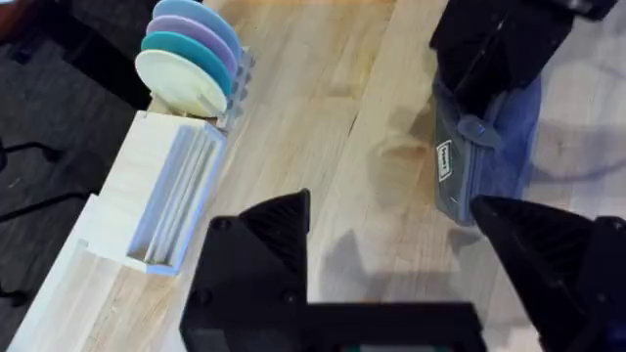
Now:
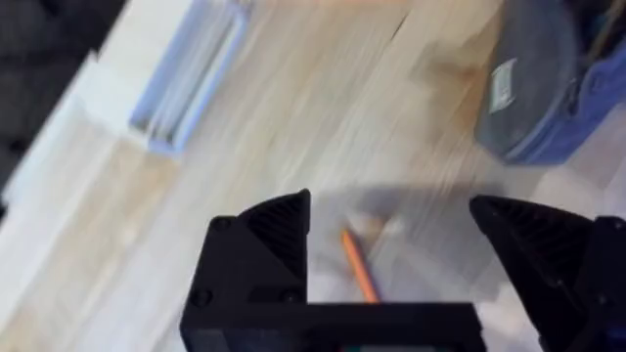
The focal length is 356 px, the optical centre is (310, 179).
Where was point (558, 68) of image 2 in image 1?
[480, 137]
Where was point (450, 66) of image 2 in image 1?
[402, 148]
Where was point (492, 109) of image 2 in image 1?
[440, 178]
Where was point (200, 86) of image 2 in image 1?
[190, 207]
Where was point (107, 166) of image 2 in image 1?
[110, 298]
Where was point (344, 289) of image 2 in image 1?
out of view
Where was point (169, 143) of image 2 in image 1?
[167, 264]
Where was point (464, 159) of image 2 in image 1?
[434, 226]
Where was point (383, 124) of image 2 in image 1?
[357, 209]
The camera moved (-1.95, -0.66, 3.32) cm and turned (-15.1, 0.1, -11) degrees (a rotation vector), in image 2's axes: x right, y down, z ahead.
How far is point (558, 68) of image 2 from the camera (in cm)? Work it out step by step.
Same point in image 1: (480, 137)
Lens distortion: small
With the camera's turn undone = (480, 137) rotated by (15.1, -0.1, 11) degrees = (503, 74)
Parallax in x = 503 - 558 = -55 px
Pixels from centre = 503 - 310 = 193 px
Depth = (focal length × move right - pixels from centre × move ahead) / parallax = (356 × (-1.95) - 193 × 3.32) / (-55) = (-694.2 - 640.76) / (-55) = -1334.96 / (-55) = 24.3 cm
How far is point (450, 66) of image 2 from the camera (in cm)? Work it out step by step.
Same point in image 1: (402, 148)
Lens distortion: small
With the camera's turn undone = (402, 148) rotated by (15.1, -0.1, 11) degrees = (420, 69)
Parallax in x = 420 - 450 = -30 px
Pixels from centre = 420 - 310 = 110 px
Depth = (focal length × move right - pixels from centre × move ahead) / parallax = (356 × (-1.95) - 110 × 3.32) / (-30) = (-694.2 - 365.2) / (-30) = -1059.4 / (-30) = 35.3 cm
